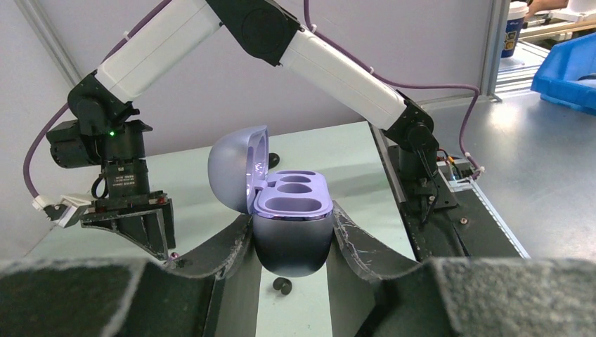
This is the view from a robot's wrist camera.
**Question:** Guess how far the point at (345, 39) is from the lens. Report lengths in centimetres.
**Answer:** 70.9 cm

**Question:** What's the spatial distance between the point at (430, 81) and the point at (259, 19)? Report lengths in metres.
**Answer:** 0.556 m

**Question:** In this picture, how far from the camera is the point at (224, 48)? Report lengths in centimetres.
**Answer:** 72.7 cm

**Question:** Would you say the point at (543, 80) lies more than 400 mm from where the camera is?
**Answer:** yes

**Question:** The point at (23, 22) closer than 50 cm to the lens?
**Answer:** no

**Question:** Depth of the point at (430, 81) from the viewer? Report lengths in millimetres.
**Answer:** 757 mm

